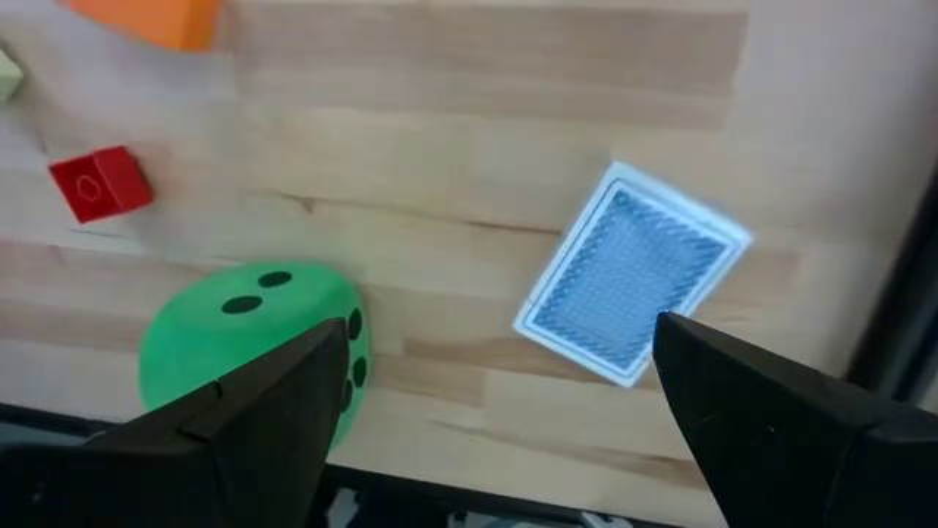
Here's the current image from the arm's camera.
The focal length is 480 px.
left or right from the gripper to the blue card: right
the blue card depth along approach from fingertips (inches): 3.9
